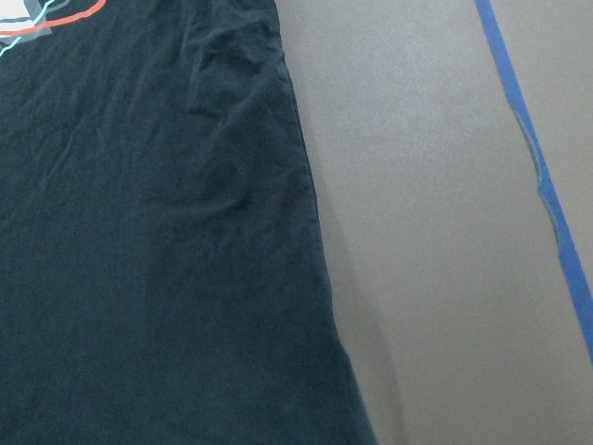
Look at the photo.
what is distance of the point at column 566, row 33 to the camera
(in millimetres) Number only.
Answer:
287
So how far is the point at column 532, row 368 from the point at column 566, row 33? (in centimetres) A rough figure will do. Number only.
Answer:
22
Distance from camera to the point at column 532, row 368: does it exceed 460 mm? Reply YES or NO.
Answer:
NO.
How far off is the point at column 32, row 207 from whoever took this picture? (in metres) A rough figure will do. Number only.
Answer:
0.32
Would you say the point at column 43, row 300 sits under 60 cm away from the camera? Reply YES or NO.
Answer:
YES.
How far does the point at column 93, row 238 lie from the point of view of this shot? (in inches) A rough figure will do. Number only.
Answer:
12
